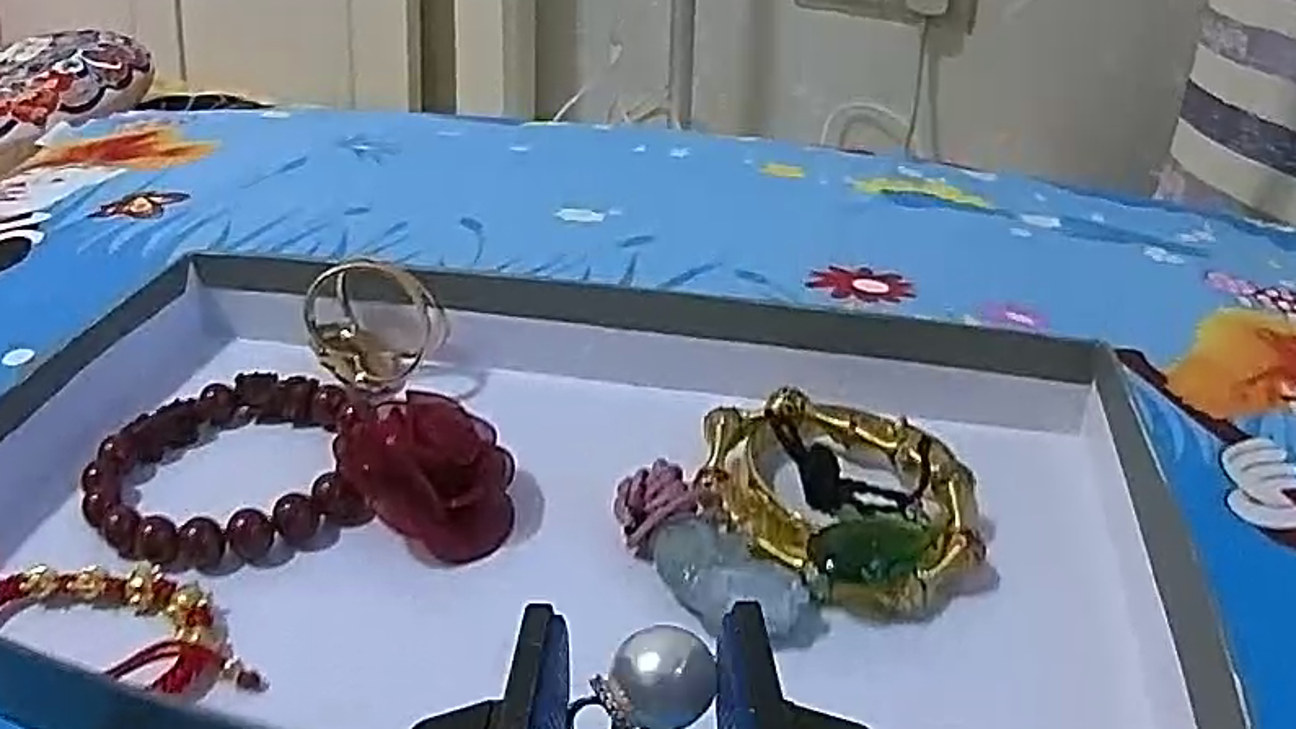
farther from lens, the shallow white tray or the red fabric flower at <436, 475>: the red fabric flower
grip width for the red fabric flower at <436, 475>: 3.2 centimetres
the red fabric flower at <436, 475> longest visible dimension: 4.9 centimetres
